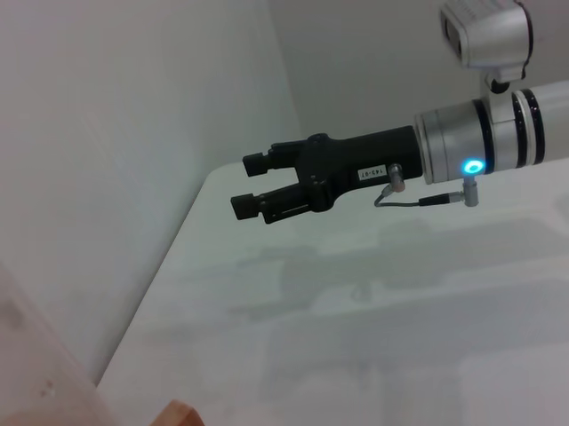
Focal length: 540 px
**Who is nearer to the camera, the wall near (134,134) or point (99,377)?**
Point (99,377), it seems.

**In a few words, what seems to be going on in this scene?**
A robot arm hovering over a white surface

**In this picture, how far from the camera is point (299,195)?**
Point (299,195) sits about 15.3 inches away.

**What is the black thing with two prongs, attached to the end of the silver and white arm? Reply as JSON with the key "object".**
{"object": "robot gripper"}

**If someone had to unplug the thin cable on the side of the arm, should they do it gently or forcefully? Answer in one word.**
Gently

